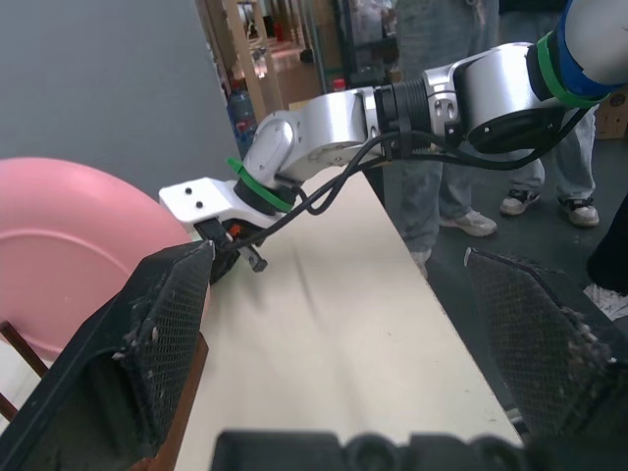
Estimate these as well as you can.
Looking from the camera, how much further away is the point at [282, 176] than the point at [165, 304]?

About 10.6 inches further away.

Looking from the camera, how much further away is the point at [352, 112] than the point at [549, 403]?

About 9.1 inches further away.

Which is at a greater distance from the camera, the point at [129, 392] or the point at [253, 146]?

It's the point at [253, 146].

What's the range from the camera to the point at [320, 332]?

The camera is 13.3 inches from the point at [320, 332].

